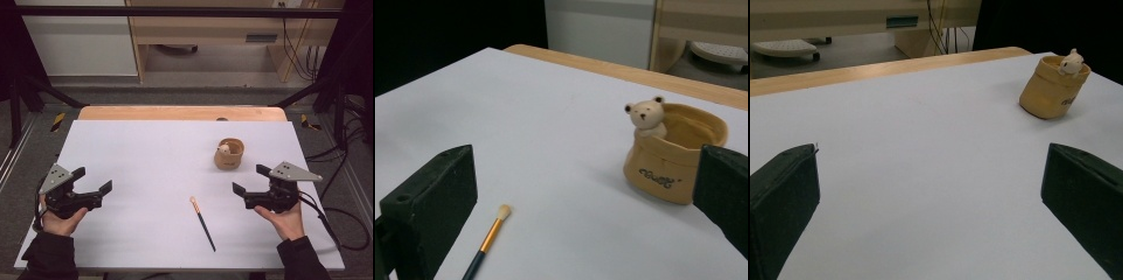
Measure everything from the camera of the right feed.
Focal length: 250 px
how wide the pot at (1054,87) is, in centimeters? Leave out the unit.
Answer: 7.4
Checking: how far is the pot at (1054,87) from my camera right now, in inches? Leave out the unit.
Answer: 14.5
